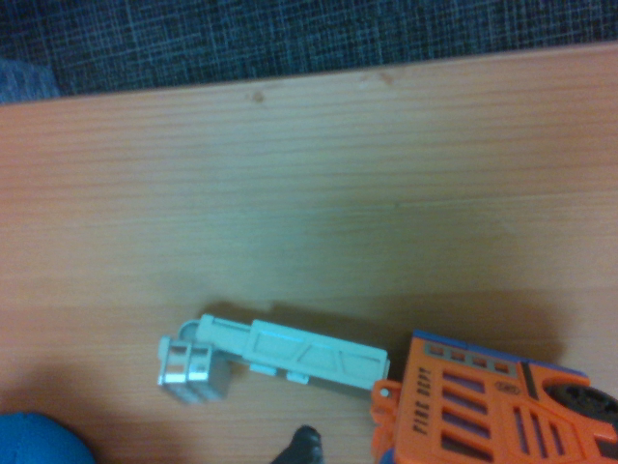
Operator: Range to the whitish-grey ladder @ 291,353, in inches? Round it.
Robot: 6in
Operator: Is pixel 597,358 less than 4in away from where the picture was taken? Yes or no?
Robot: no
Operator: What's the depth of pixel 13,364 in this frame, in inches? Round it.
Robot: 7in
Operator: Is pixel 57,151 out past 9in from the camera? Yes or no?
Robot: no
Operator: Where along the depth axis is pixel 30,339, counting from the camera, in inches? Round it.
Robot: 7in
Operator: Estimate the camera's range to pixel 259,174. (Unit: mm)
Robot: 161mm
